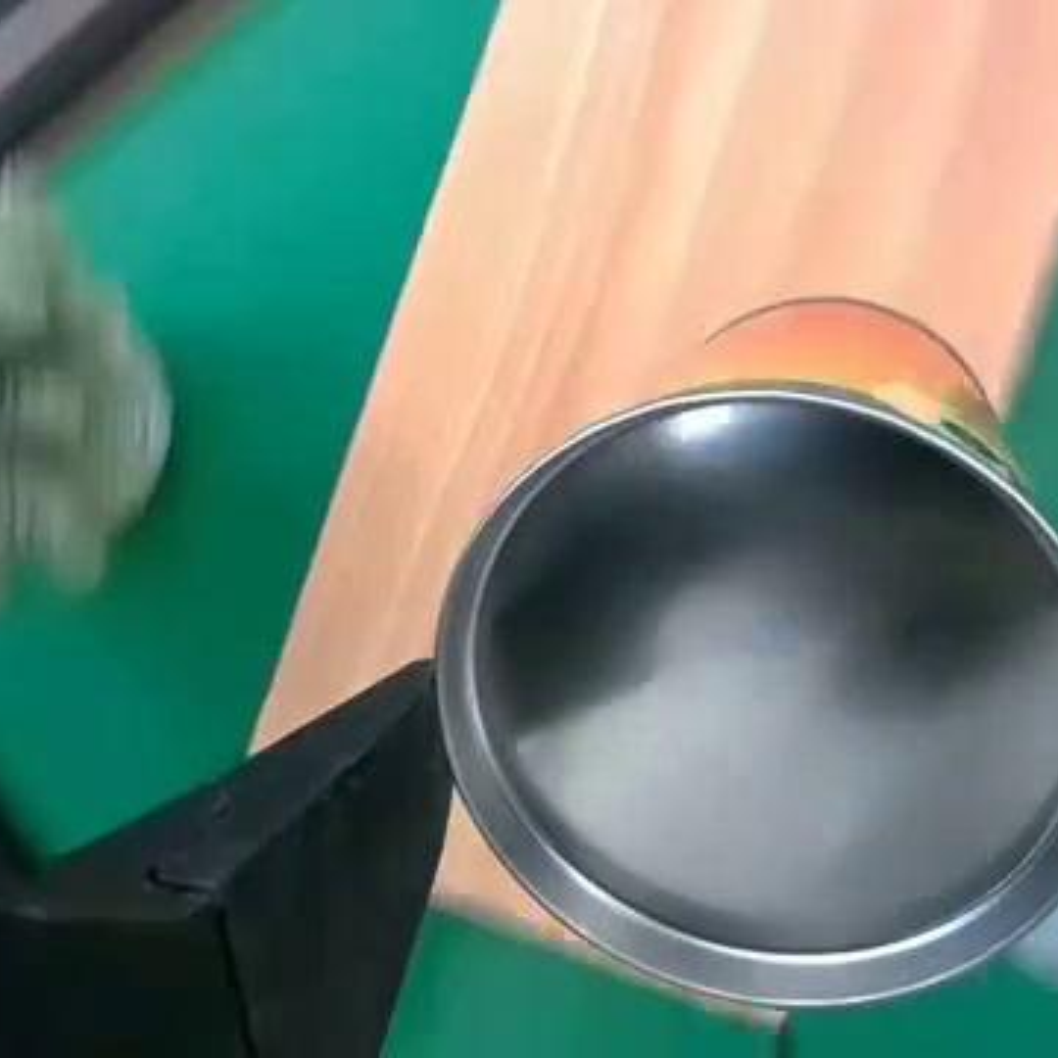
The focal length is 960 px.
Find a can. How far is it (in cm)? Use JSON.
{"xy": [783, 692], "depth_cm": 9.5}
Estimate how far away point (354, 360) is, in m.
0.36
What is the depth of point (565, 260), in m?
0.31
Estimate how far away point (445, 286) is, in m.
0.31
